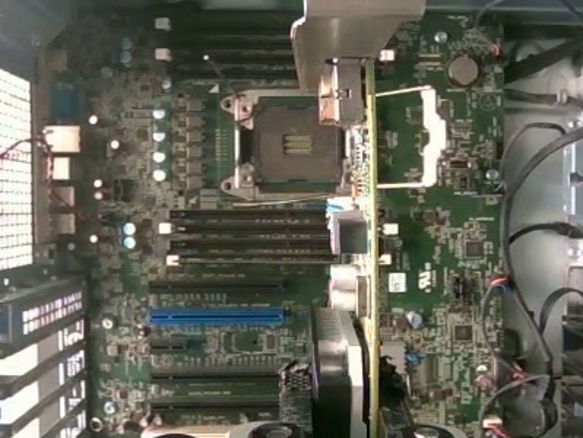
What's the depth of the processor socket @ (288, 139) in this frame? No need to be exact. Spell it out. thirty-nine centimetres
what depth is the spot at (187, 243) at
No need to be exact. Spell it out. thirty-nine centimetres
camera to the spot at (167, 241) distance pls
No need to be exact. Spell it out. thirty-nine centimetres
So how far away from us is the spot at (139, 98) in this picture? No need to be exact. Spell it out. thirty-nine centimetres
how far away is the spot at (437, 31) from the camera in this shot
No need to be exact. Spell it out. thirty-nine centimetres
Please estimate how far the processor socket @ (288, 139) lies from the spot at (170, 21). No need to be exact. Spell it out. eleven centimetres
What depth does the camera see the spot at (478, 300) at? No need to be exact. Spell it out. thirty-nine centimetres
Where along the depth axis is the spot at (170, 21), counting from the camera? No need to be exact. Spell it out. thirty-eight centimetres
